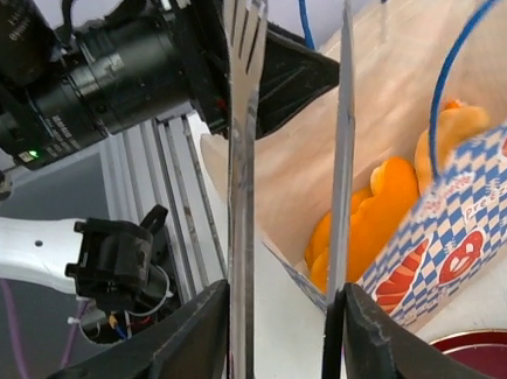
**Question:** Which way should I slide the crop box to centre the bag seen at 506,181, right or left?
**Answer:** right

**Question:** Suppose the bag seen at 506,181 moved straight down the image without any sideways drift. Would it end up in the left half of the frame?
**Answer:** no

